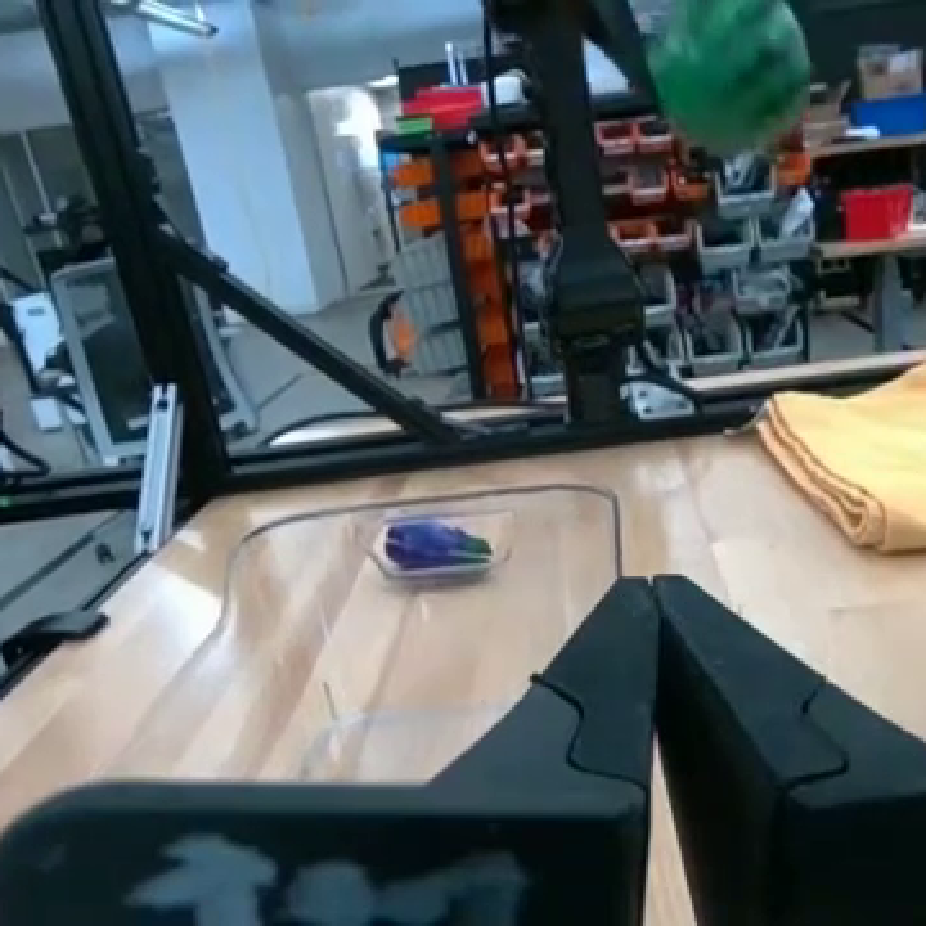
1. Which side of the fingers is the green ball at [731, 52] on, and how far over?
Right 4.7 cm
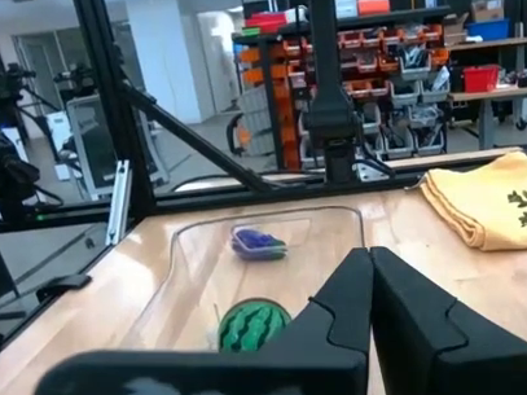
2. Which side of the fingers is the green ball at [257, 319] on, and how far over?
Left 6.3 cm
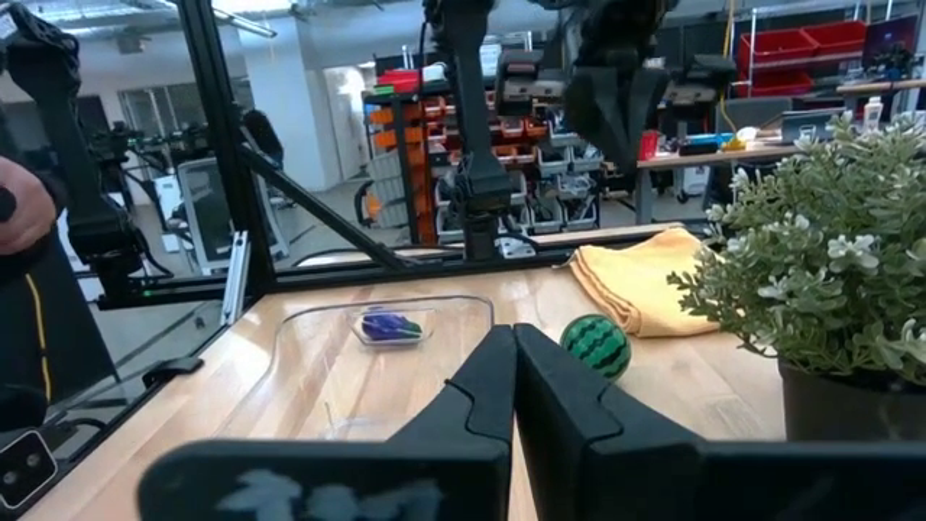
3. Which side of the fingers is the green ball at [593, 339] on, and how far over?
Right 9.9 cm
